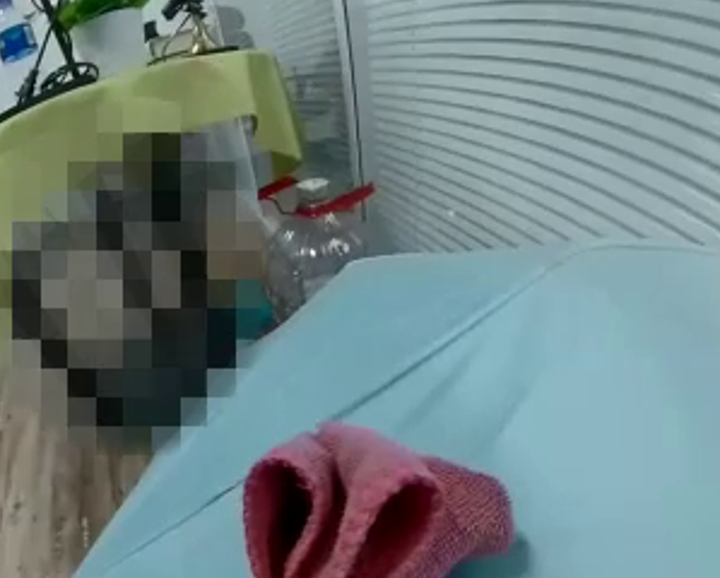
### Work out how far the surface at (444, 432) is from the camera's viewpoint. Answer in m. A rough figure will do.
0.14

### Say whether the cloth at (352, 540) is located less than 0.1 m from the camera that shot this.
yes

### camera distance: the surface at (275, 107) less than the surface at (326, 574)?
no

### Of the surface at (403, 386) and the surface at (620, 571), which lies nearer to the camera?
surface at (620, 571)

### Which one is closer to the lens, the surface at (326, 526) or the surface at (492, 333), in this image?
surface at (326, 526)

